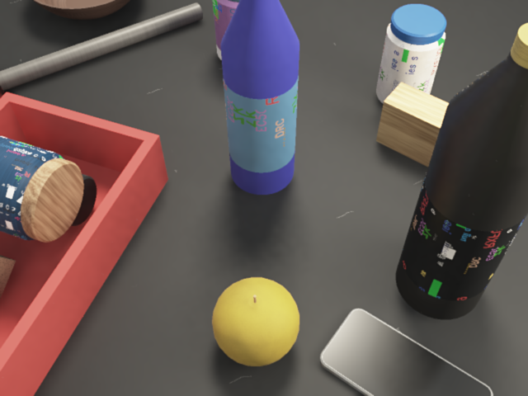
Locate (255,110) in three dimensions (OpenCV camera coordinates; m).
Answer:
(-0.009, -0.087, 0.603)

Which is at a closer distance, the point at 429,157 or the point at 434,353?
the point at 434,353

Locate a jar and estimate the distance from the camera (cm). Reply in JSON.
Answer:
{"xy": [37, 191], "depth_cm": 54.7}

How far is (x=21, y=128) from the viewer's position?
2.417 ft

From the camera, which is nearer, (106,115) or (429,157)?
(429,157)

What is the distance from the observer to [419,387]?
558mm

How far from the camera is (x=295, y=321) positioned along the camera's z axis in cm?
55.1

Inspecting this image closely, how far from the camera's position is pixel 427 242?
53.5 cm

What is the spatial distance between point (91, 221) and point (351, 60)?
44.7 centimetres

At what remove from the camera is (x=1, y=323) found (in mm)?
608

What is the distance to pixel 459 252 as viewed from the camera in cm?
51.7

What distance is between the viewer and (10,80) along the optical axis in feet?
2.656

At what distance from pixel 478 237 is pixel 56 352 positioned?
15.84 inches

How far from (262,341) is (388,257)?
19.4cm

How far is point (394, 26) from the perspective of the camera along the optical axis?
0.709 meters

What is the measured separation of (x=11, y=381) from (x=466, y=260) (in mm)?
405

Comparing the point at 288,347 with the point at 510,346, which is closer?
the point at 288,347

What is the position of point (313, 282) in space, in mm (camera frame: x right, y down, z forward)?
(52, 89, 637)
